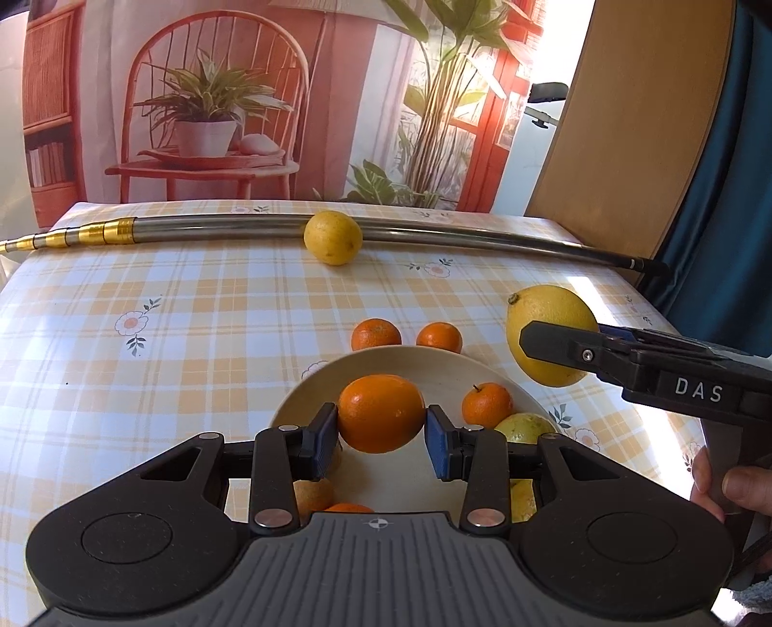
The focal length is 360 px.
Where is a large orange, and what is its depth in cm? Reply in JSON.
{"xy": [381, 414], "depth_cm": 13.0}
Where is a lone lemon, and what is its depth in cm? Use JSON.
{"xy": [333, 238], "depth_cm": 33.7}
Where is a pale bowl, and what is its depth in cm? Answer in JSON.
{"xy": [434, 369], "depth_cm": 25.9}
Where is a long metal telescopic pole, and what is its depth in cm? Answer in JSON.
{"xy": [217, 227], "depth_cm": 35.8}
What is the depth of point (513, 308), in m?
0.19
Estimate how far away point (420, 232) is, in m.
0.43
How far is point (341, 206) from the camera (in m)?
0.51
